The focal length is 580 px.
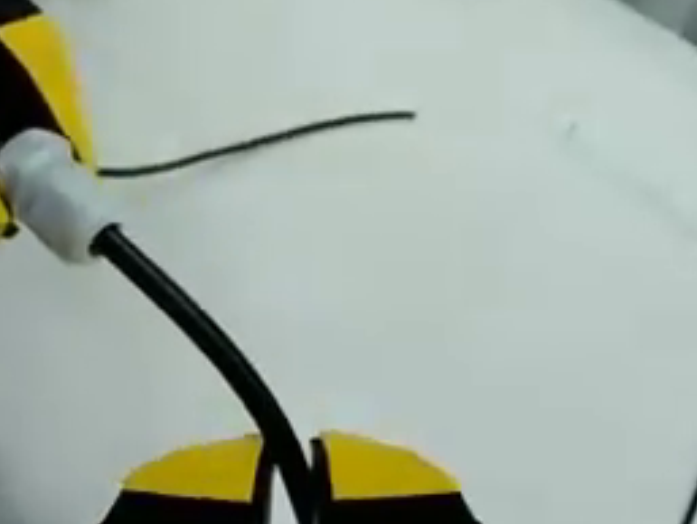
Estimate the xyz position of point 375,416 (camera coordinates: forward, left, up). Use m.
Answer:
(0.294, -0.016, -0.081)

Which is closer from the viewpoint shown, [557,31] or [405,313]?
[405,313]

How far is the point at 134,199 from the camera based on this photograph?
354 mm

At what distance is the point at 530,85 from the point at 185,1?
39.3 centimetres

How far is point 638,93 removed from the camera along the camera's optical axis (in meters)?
0.655

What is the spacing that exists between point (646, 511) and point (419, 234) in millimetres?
238

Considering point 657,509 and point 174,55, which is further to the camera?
point 174,55

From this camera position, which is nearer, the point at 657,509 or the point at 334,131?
the point at 657,509

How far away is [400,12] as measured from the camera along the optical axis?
25.64 inches

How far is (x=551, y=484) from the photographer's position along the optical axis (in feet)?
0.932

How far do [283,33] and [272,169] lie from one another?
0.219 metres

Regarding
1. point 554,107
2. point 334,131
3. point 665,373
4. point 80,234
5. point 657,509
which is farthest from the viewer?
point 554,107

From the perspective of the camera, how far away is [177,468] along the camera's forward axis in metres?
0.090

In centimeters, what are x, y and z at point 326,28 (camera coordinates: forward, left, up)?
(57.9, 2.0, 24.8)

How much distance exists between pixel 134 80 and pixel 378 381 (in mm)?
322

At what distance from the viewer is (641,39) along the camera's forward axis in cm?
82.1

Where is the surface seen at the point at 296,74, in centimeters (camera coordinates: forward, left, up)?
(50.0, 4.5, 16.9)

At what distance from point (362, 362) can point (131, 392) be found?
12.3cm

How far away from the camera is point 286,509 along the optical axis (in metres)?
0.250

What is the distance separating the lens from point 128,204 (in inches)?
13.80

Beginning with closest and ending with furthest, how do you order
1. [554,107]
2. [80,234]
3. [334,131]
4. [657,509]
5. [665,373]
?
[80,234], [657,509], [665,373], [334,131], [554,107]

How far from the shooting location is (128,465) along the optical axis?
0.244m

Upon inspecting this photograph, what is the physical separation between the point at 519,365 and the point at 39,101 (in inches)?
11.68
